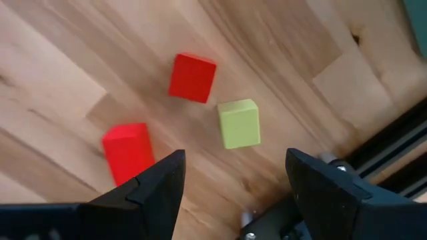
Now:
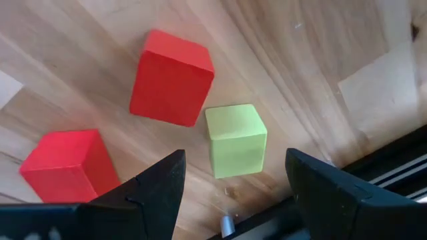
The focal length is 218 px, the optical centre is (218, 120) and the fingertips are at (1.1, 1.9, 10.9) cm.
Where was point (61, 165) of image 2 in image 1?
[125, 136]
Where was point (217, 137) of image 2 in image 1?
[223, 112]
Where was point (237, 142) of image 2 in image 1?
[237, 115]
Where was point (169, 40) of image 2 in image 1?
[191, 55]
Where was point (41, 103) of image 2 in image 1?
[114, 104]
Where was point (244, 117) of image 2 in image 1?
[244, 103]
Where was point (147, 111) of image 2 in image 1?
[179, 91]
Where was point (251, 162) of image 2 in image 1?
[251, 133]
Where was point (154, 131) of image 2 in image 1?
[182, 124]
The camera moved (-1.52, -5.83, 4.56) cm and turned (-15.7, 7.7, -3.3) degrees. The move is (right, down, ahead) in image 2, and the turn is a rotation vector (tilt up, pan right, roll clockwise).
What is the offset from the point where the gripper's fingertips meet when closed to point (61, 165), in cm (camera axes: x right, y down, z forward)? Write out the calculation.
In image 1: (125, 136)
Lens distortion: small
With the camera's turn undone = (125, 136) rotated by (15.7, -7.7, 3.3) degrees = (86, 68)
Shift in y = 68 - 165 = -97 px
Pixels from centre = 68 - 120 = -52 px
Depth = (focal length · move down - pixels from centre · move ahead) / shift = (218 · (-5.83) - (-52) · 4.56) / (-97) = (-1270.94 - (-237.12)) / (-97) = -1033.82 / (-97) = 10.7 cm
Right of the camera ≈ -7.9 cm
Down from the camera ≈ 2.2 cm
Offset = (right, down, depth) - fingertips = (-7.9, 2.2, 10.7) - (1.1, 1.9, 10.9) = (-9.0, 0.3, -0.2) cm
Between the fingers? no
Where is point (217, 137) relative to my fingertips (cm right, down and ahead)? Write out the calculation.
In image 1: (223, 112)
Lens distortion: small
With the camera's turn undone = (223, 112) rotated by (15.7, -7.7, 3.3) degrees = (195, 49)
Shift in y = 49 - 137 = -88 px
Pixels from centre = 49 - 120 = -71 px
Depth = (focal length · move down - pixels from centre · move ahead) / shift = (218 · (-5.83) - (-71) · 4.56) / (-88) = (-1270.94 - (-323.76)) / (-88) = -947.18 / (-88) = 10.8 cm
Right of the camera = (x - centre x) · depth / focal length = (217 - 218) · 10.8 / 218 = 0.0 cm
Down from the camera = (y - centre y) · depth / focal length = (137 - 120) · 10.8 / 218 = 0.8 cm
Offset = (right, down, depth) - fingertips = (0.0, 0.8, 10.8) - (1.1, 1.9, 10.9) = (-1.1, -1.1, -0.1) cm
Between the fingers? yes
